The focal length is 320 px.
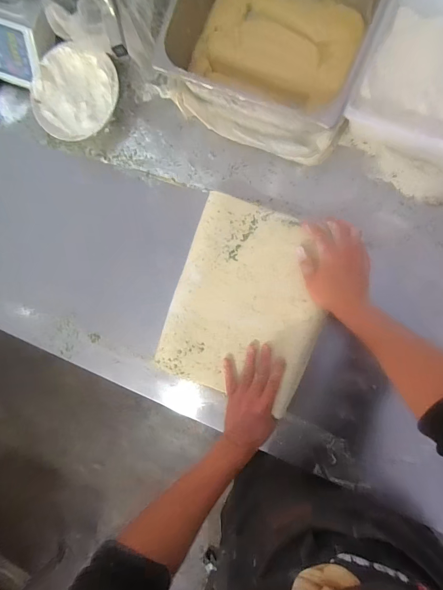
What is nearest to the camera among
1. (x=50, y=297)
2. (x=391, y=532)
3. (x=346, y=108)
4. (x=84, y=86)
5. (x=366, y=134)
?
(x=391, y=532)

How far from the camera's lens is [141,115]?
0.67 m

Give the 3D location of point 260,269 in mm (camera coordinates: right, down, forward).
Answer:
(71, -43, 566)

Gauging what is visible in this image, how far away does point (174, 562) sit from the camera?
39.7 cm

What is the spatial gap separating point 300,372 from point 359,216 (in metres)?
0.31

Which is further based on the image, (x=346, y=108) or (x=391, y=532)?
(x=346, y=108)

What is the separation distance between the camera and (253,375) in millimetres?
543

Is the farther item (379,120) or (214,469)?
(379,120)

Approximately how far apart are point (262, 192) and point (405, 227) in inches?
10.56

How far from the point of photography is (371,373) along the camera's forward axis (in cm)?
57.2

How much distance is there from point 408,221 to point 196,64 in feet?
1.64

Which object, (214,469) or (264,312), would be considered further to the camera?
(264,312)

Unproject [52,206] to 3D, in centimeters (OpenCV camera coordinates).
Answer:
(-41.6, -21.5, 85.5)

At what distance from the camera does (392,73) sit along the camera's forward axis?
0.56 meters

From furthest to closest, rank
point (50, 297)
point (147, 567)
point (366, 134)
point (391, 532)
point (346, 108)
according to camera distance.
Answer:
point (50, 297) > point (366, 134) > point (346, 108) > point (391, 532) > point (147, 567)

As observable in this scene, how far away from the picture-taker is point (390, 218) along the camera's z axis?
56.3 centimetres

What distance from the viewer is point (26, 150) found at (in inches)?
31.43

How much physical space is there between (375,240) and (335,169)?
0.15 m

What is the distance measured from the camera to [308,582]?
0.975ft

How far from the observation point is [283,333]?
1.818ft

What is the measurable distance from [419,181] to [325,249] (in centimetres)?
20.7

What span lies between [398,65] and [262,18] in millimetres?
265

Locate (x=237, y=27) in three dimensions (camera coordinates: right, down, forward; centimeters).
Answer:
(3.5, -49.7, 63.5)
